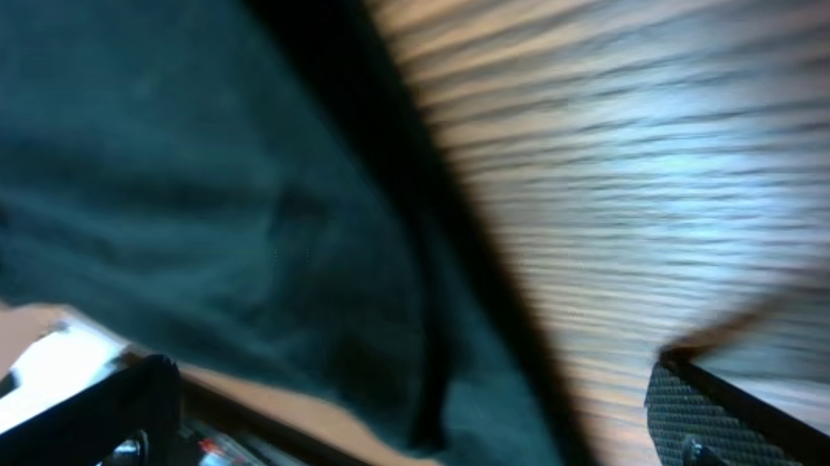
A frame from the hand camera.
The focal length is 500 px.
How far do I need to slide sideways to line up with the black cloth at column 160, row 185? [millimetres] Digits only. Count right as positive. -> -70
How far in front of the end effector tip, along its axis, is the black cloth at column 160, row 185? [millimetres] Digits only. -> 55
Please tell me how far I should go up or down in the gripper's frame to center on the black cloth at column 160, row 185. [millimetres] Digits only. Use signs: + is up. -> +17
